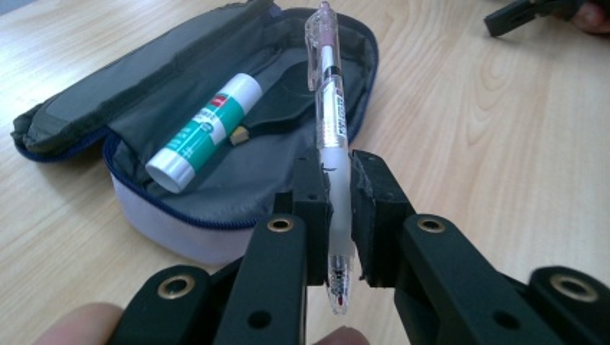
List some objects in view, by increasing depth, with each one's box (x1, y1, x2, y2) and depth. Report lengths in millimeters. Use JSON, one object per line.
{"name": "green glue stick", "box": [145, 73, 262, 193], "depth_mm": 182}
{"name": "gray pencil case", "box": [12, 0, 378, 264], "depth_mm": 195}

